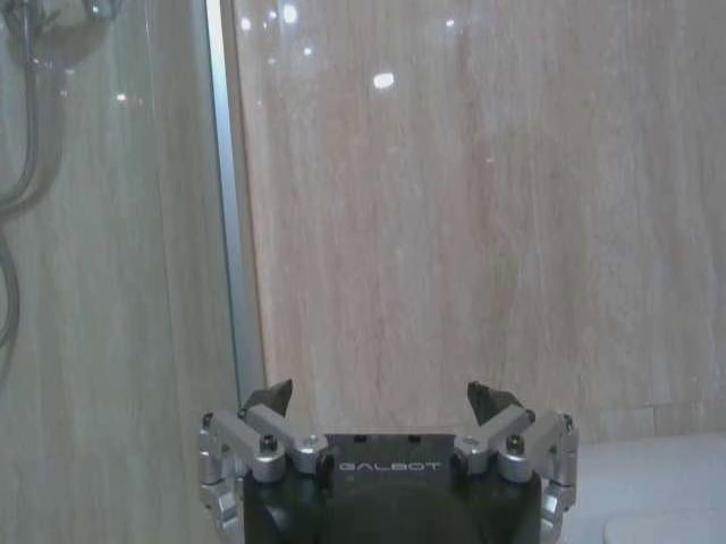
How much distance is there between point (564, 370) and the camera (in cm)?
52.3

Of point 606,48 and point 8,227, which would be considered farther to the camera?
point 8,227

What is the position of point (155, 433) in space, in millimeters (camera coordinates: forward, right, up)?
(557, -324, -182)

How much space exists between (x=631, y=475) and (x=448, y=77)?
17.06 inches

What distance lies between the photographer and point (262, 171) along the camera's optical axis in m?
0.557

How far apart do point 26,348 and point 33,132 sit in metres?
0.276

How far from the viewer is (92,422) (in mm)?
592

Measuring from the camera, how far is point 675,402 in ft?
1.654

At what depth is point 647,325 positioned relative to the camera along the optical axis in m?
0.506

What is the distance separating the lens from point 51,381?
605 millimetres

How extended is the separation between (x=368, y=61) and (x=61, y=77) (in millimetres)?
516

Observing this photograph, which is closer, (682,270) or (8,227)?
(682,270)

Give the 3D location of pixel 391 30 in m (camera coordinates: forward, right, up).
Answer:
(0.526, 0.038, 0.269)

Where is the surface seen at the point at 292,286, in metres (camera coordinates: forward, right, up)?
(0.559, -0.113, -0.011)

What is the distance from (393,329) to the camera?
543 millimetres

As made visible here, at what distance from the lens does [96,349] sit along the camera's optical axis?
592 millimetres

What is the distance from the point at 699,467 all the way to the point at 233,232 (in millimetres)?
595

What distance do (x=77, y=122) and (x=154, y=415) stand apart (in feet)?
1.262

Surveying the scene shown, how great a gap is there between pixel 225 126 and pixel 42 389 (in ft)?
1.548

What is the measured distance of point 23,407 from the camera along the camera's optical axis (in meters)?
0.614
